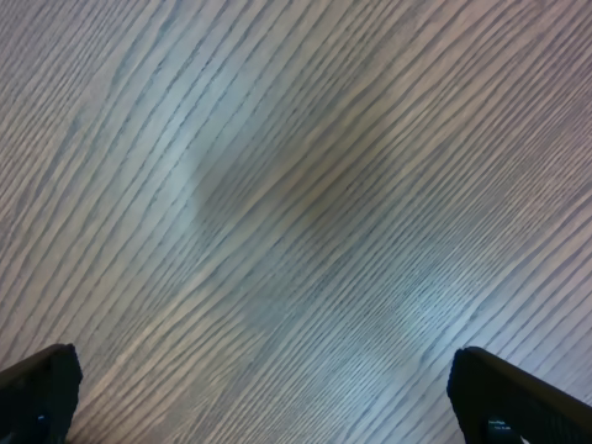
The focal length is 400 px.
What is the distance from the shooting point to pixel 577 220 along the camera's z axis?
0.286m

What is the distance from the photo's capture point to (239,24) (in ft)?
0.790

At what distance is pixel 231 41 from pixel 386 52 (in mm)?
96

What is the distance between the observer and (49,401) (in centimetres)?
7.9

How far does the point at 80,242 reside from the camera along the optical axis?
0.259 meters

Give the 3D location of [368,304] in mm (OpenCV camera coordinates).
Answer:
(50, 57, 285)

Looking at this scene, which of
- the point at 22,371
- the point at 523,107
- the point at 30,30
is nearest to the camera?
the point at 22,371

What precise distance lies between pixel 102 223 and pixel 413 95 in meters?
0.219

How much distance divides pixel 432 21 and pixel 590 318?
236mm

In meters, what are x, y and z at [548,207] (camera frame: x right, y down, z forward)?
(0.169, -0.010, 0.283)

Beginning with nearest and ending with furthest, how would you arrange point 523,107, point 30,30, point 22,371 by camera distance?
point 22,371
point 30,30
point 523,107

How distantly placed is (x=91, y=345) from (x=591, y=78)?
37.8 cm

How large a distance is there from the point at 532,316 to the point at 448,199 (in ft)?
0.357

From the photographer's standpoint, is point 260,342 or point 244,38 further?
point 260,342

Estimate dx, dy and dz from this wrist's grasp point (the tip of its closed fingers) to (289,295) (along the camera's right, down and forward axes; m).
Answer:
(0.003, 0.016, 0.184)

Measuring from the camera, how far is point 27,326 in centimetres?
26.7

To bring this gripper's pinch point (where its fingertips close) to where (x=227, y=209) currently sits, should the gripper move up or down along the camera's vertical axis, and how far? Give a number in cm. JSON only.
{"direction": "up", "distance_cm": 4.3}

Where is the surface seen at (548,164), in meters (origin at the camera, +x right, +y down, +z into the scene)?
(0.166, -0.038, 0.276)

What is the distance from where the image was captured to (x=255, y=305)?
0.278 meters

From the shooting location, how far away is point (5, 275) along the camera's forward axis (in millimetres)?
258

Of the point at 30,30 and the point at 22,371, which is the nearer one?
the point at 22,371

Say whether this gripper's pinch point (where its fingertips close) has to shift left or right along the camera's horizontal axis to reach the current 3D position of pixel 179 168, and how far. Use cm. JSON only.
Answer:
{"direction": "left", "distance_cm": 6.8}

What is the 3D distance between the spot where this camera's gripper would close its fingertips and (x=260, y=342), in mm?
198

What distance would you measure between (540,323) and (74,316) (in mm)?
332

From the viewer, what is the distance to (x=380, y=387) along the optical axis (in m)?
0.300

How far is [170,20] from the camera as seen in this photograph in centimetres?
23.6

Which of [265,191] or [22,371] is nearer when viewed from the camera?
[22,371]
